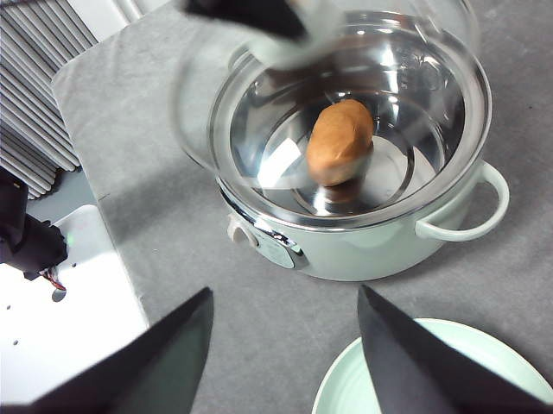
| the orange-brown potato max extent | 8.7 cm |
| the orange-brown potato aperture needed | 5.9 cm |
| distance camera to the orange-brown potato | 35.9 cm |
